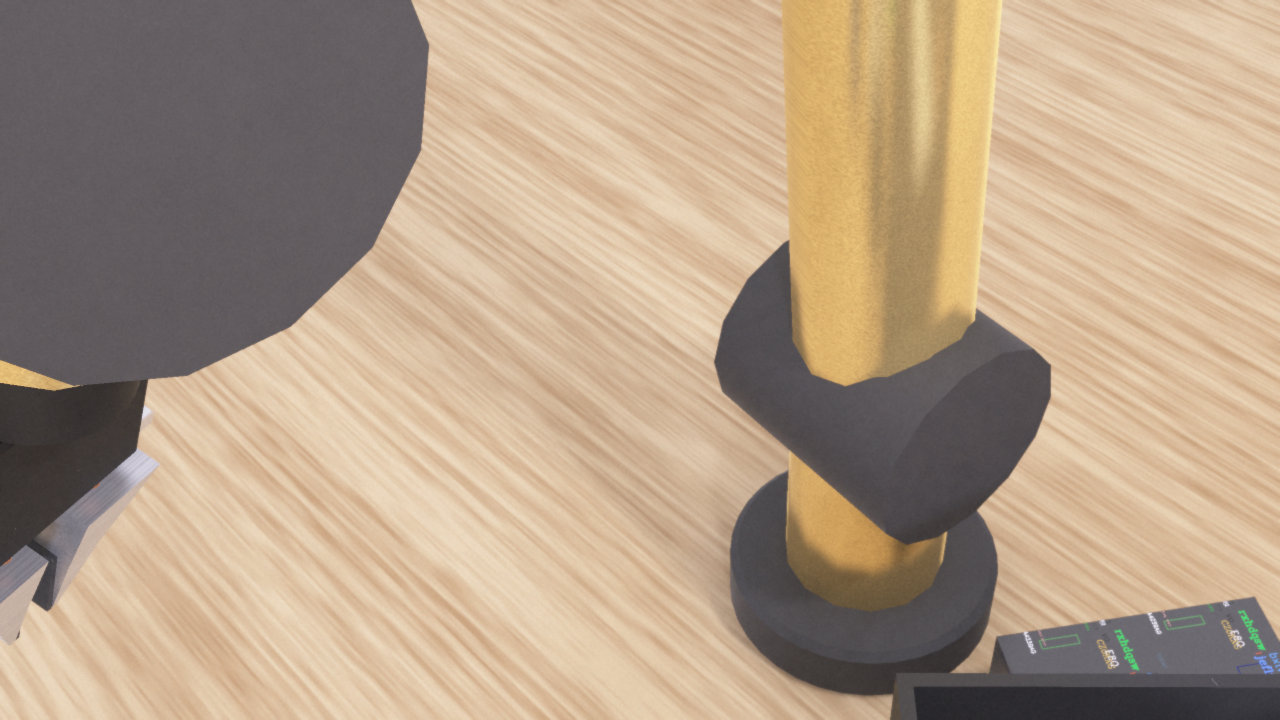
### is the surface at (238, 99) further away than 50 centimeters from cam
no

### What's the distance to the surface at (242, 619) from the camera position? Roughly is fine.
83 centimeters.

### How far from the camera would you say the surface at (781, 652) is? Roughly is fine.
It's about 78 centimeters away.

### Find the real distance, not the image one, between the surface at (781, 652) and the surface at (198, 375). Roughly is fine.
approx 41 centimeters

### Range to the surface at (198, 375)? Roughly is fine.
96 centimeters.

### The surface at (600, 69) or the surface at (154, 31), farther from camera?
The surface at (600, 69) is the more distant one.

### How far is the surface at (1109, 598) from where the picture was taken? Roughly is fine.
It's 82 centimeters away.

